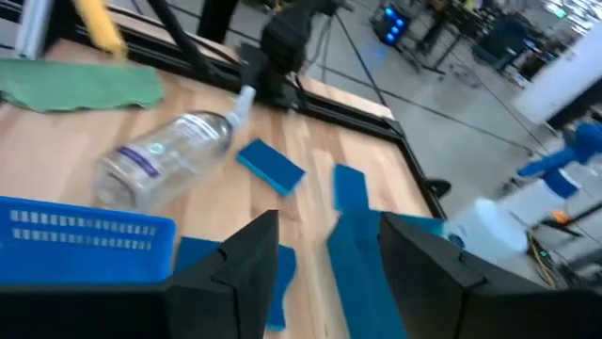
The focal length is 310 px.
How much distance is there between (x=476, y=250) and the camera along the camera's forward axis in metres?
0.416

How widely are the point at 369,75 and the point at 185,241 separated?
12.165 feet

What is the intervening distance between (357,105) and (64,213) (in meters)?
0.699

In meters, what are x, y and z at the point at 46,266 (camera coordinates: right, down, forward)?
(-0.243, 0.091, 0.290)

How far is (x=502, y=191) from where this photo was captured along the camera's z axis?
3.179 meters

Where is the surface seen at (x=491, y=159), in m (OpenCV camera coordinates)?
(2.291, -0.137, 3.655)

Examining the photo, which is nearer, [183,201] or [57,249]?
[57,249]

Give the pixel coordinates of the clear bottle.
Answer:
(164, 154)

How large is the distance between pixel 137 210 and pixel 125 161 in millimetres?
55

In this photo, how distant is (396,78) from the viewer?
13.459ft

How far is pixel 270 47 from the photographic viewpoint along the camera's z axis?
0.584 m

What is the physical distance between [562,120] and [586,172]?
6502 millimetres

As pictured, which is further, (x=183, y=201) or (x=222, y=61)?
(x=222, y=61)

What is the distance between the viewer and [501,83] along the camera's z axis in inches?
224.21

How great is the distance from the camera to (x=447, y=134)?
3571 millimetres

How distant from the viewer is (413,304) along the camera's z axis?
3.14 inches

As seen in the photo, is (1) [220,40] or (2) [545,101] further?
(2) [545,101]

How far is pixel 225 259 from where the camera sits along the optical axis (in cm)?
6.9
